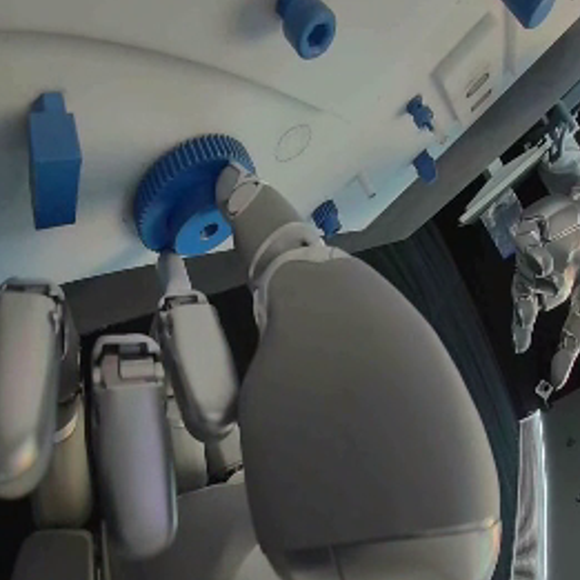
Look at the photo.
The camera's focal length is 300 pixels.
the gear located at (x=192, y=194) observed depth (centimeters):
11.8
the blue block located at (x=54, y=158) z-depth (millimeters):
57
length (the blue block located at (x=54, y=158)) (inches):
1.2
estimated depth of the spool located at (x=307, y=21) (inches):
2.4
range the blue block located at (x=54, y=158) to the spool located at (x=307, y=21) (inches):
2.6
